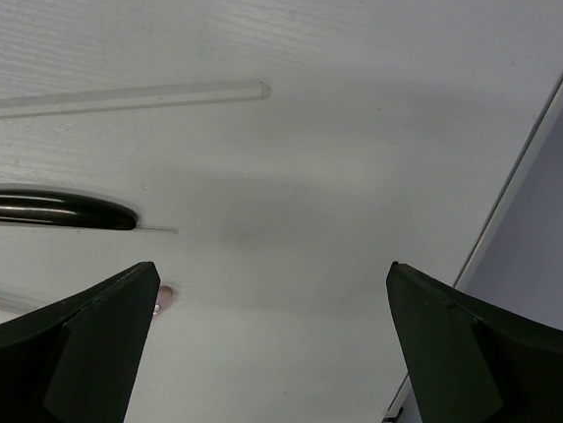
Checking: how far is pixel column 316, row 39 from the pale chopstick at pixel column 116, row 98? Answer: 3.8 inches
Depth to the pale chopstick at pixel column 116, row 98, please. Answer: 6.9 inches
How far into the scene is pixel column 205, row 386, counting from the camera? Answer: 11.0 inches
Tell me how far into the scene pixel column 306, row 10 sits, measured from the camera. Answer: 6.9 inches
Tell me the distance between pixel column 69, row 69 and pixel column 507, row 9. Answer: 8.3 inches
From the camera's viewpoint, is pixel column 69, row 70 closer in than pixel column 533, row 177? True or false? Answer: True
